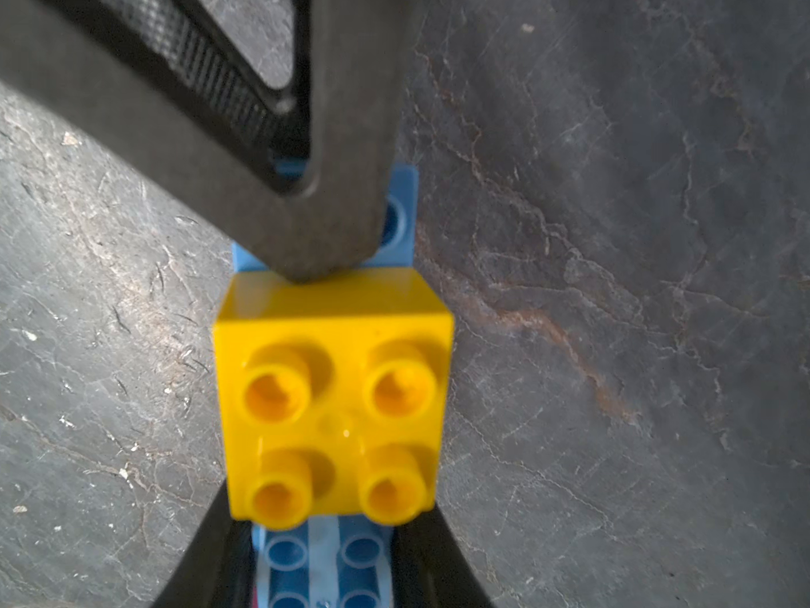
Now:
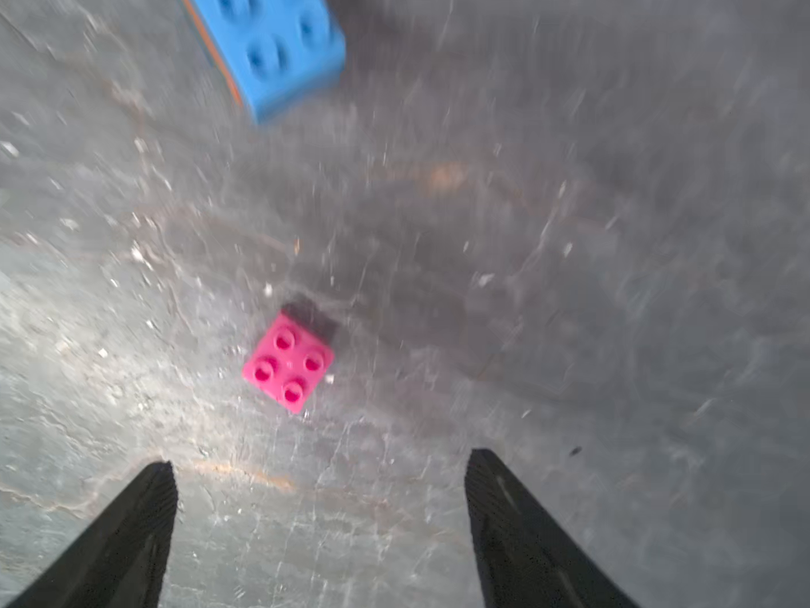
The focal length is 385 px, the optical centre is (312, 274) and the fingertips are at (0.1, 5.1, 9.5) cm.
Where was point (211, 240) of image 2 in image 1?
[199, 491]
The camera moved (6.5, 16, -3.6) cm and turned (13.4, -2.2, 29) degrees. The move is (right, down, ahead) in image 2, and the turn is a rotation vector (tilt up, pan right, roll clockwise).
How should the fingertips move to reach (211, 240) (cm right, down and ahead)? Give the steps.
In image 1: (199, 491)
Lens distortion: small
Corrected for the turn = (199, 491) rotated by (-13.4, 2.2, -29) degrees = (361, 658)
Disparity in y = 658 − 240 = 418 px
Pixels from centre = 658 − 274 = 384 px
Depth = (focal length × move down − pixels from centre × move ahead) / disparity = (385 × 16 − 384 × (-3.6)) / 418 = (6160 − (-1382.4)) / 418 = 7542.4 / 418 = 18.0 cm
Right of the camera = (x − centre x) × depth / focal length = (211 − 312) × 18.0 / 385 = -4.7 cm
Down from the camera = (y − centre y) × depth / focal length = (240 − 274) × 18.0 / 385 = -1.6 cm
Offset = (right, down, depth) − fingertips = (-4.7, -1.6, 18.0) − (0.1, 5.1, 9.5) = (-4.8, -6.7, 8.5) cm
Would the fingertips close on that exact spot? no
